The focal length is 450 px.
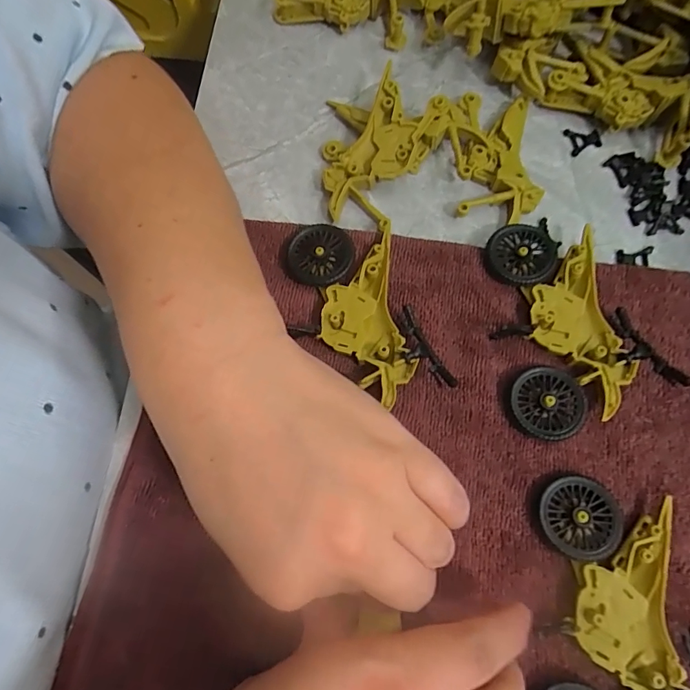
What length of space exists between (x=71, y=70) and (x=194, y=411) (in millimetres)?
188

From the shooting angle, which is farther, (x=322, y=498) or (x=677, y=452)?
(x=677, y=452)

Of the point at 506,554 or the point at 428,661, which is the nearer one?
the point at 428,661

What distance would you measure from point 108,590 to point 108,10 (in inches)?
11.14

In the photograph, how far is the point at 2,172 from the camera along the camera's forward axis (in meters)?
0.207

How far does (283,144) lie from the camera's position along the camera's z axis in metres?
0.292

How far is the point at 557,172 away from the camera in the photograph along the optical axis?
0.931 ft

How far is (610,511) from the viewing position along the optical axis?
0.682ft

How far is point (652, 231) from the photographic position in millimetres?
268

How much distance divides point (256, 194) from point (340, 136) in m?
0.068

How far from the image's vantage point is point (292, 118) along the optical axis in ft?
0.984

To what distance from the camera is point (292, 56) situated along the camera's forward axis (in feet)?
1.049

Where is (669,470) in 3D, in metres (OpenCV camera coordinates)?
(0.161, 0.062, 0.221)

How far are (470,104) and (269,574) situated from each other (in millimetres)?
291

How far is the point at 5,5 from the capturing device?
18.8 cm

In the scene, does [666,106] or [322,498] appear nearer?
[322,498]

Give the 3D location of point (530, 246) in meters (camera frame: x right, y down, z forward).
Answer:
(0.104, -0.055, 0.248)

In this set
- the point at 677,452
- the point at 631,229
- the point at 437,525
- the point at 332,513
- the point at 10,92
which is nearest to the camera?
the point at 332,513

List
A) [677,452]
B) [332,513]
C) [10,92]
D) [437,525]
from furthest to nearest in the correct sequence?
[677,452]
[10,92]
[437,525]
[332,513]

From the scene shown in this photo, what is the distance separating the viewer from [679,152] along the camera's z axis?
269 mm

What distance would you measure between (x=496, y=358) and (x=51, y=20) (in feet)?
0.886

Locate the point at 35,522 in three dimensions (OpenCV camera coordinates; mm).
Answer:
(-128, 73, 184)

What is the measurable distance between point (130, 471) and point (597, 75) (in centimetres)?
35.5
